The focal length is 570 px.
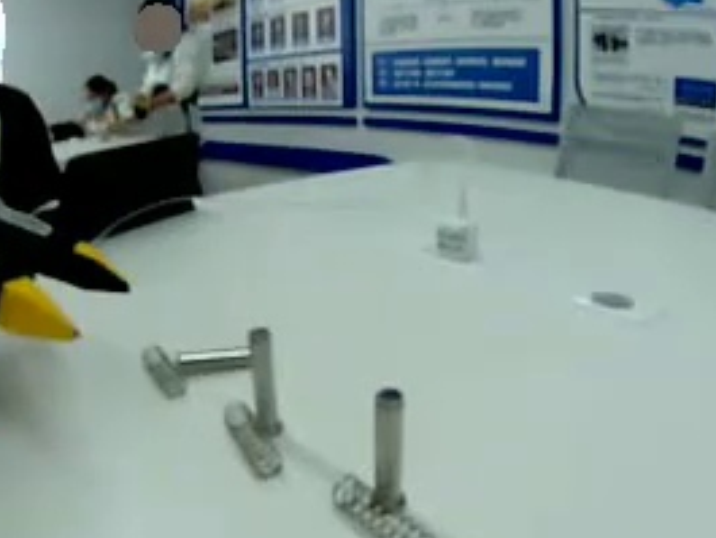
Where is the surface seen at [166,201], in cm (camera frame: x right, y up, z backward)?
(-27.6, 10.0, -78.6)

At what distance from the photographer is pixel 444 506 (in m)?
0.232

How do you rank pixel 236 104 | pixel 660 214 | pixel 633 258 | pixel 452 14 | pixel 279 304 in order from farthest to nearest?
pixel 236 104 → pixel 452 14 → pixel 660 214 → pixel 633 258 → pixel 279 304

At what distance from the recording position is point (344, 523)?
0.224 metres

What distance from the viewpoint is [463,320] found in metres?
0.427

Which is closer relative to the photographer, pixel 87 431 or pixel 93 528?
pixel 93 528

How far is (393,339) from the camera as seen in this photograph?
0.397m

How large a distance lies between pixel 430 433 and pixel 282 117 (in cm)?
352.3

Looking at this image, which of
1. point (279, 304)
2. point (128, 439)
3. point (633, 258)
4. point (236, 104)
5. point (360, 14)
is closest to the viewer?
point (128, 439)

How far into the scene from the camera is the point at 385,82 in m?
2.880

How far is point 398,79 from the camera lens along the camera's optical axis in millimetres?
2810

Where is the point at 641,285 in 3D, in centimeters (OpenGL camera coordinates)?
(27.1, -1.2, -49.5)

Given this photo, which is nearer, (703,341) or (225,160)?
(703,341)

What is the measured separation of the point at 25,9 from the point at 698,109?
15.379 ft

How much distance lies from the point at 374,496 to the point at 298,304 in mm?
250

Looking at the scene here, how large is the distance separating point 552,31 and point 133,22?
3.764m

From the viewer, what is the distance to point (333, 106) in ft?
10.582

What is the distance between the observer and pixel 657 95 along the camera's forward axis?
6.144 feet

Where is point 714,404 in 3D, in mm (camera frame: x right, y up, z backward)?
(222, -80, -296)

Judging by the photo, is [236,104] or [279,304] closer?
[279,304]

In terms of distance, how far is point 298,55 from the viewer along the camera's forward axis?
10.947 ft

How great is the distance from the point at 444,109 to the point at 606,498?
2.605 m

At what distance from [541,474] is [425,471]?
0.186 feet
